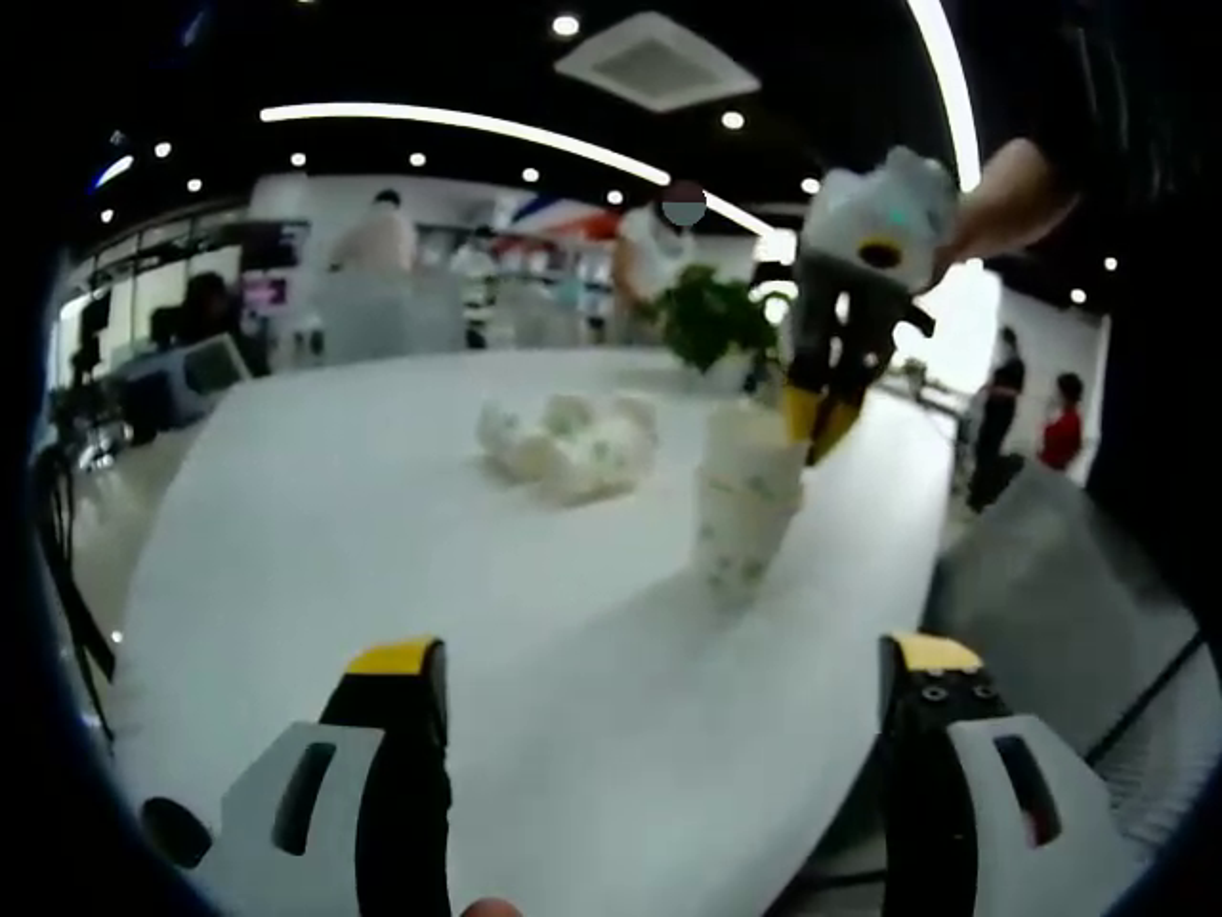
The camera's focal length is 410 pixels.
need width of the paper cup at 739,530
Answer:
5.4 cm
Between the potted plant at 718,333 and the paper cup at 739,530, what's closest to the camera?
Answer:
the paper cup
